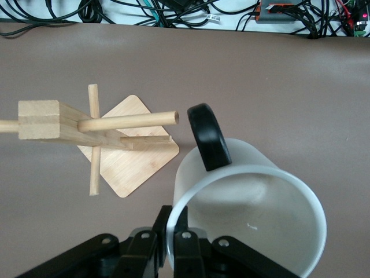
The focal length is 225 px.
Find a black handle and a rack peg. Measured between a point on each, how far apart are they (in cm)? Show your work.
Black handle: pixel (208, 136), depth ~ 13.1 cm
Rack peg: pixel (127, 122), depth ~ 16.2 cm
Difference across the image ~ 5.6 cm
Depth difference = 16.2 - 13.1 = 3.1 cm
Total distance = sqrt(difference across the image**2 + depth difference**2) = sqrt(5.6**2 + 3.1**2) = 6.4 cm
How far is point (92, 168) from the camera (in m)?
0.251
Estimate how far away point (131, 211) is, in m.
0.469
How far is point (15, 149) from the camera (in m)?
0.456
